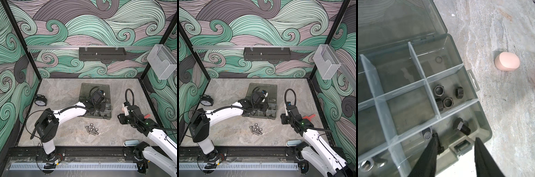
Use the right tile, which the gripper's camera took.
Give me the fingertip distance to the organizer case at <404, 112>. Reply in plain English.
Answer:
Straight-line range from the fingertips to the organizer case at <404, 112>: 0.153 meters.
